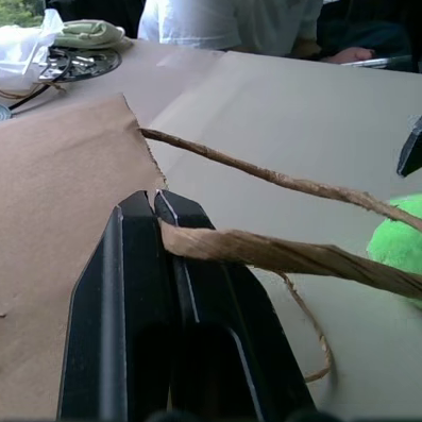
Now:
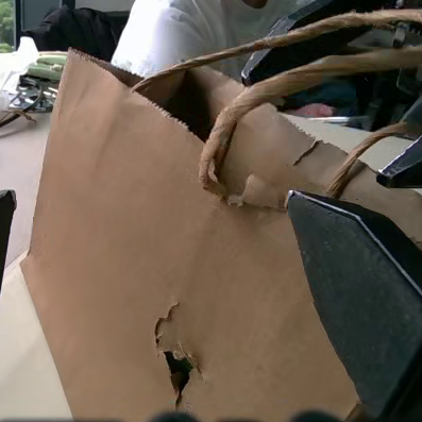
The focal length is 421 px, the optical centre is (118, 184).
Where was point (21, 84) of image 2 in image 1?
[51, 55]
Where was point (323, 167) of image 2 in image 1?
moved
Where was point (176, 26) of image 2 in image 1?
out of view
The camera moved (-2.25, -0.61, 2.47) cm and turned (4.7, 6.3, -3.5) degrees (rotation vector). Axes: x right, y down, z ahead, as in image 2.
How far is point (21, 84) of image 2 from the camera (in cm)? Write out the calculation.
Match in image 1: (51, 55)
Lens distortion: small
Corrected for the turn = (51, 55) rotated by (-4.7, -6.3, 3.5) degrees = (12, 84)
Disparity in x = 12 − 21 = -9 px, too small to triangulate
Estimated depth ≈ 65.8 cm
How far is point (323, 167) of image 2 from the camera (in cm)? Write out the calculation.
Match in image 1: it moved, so can't triangulate
Estimated depth ≈ 12.5 cm
